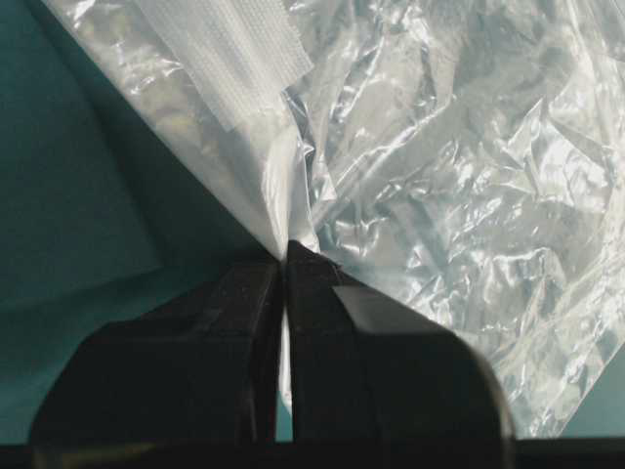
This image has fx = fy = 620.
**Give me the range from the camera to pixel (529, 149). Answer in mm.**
Its depth is about 201 mm.

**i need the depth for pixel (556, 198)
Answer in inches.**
Estimated at 8.1 in.

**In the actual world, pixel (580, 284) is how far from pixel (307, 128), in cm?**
They're about 11.9 cm apart.

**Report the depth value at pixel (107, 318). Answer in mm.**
Somewhere near 145 mm.

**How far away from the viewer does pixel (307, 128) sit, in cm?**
That's 16.7 cm.

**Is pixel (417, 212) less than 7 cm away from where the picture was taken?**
No

